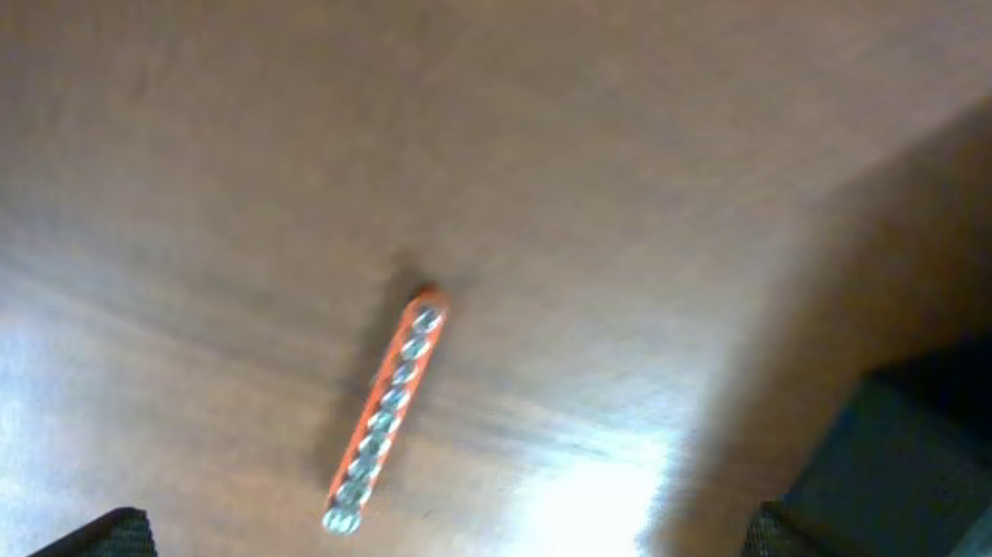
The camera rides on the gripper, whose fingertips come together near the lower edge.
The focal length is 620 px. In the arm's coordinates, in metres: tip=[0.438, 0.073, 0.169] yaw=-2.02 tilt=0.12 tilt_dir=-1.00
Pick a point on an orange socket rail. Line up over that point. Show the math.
Orange socket rail: pixel (424, 316)
Going straight down, the gripper lands at: (426, 250)
Offset right in the picture ~ -0.001 m
Offset up in the picture ~ -0.025 m
Picture right, in the arm's axes = (cos(yaw), sin(yaw)) = (cos(-2.02), sin(-2.02)) = (-0.434, -0.901)
Picture up, in the arm's axes = (-sin(yaw), cos(yaw)) = (0.901, -0.434)
Move = offset right * picture right + offset up * picture up = -0.001 * (-0.434, -0.901) + (-0.025) * (0.901, -0.434) = (-0.022, 0.012) m
Target = tip + move = (0.438, 0.073) + (-0.022, 0.012) = (0.416, 0.085) m
Distance to move = sqrt((-0.022)**2 + 0.012**2) = 0.025 m
Lined up to begin with (within 0.02 m)? 0.025 >= 0.02, so no
